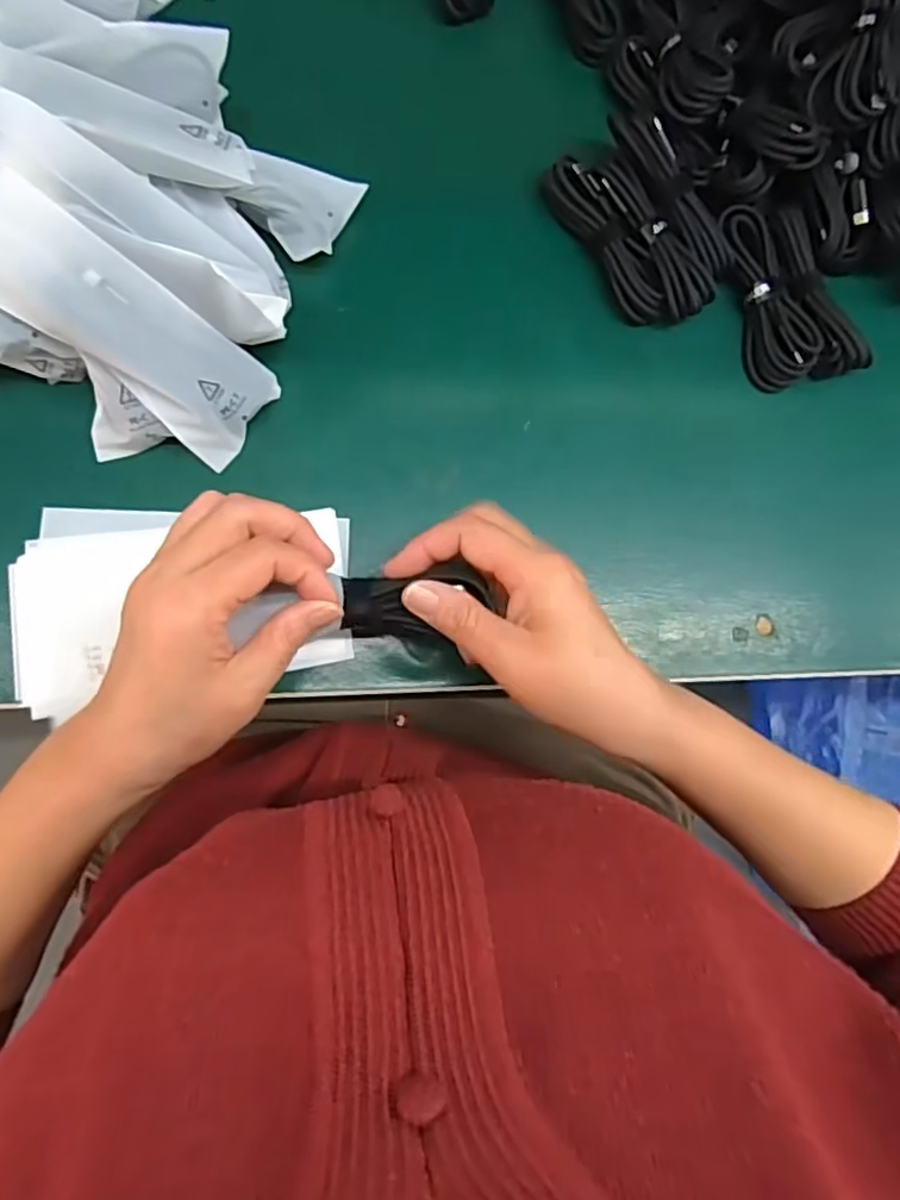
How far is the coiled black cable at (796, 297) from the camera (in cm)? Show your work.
Endpoints: (747, 203), (791, 386)
Real size ≈ 11.4 cm
Size in pixels = √((791 − 747)² + (386 − 203)²) = 188 px
Focal length ≈ 700 px
Distance from the camera = focal length × real size / size in pixels = 700 × 11.4 / 188 = 42.4 cm
